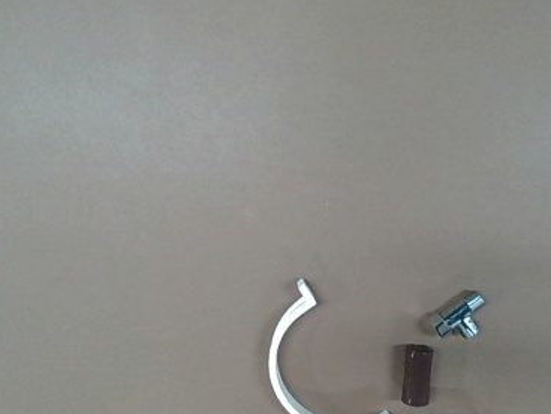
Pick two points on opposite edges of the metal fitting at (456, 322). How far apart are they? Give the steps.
Physical span: about 5.8 cm
Edge pixels: (439, 335), (484, 304)
Apparent span = sqrt((484 - 439)^2 + (335 - 304)^2) = 55 px
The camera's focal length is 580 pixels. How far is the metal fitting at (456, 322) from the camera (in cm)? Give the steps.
Distance from the camera = focal length * physical span / apparent span = 580 * 5.8 / 55 = 61.2 cm
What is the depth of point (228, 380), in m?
0.646
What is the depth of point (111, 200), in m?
0.613
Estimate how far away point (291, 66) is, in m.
0.578
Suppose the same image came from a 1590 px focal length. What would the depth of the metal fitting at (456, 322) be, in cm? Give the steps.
Distance from the camera = focal length * physical span / apparent span = 1590 * 5.8 / 55 = 167.7 cm
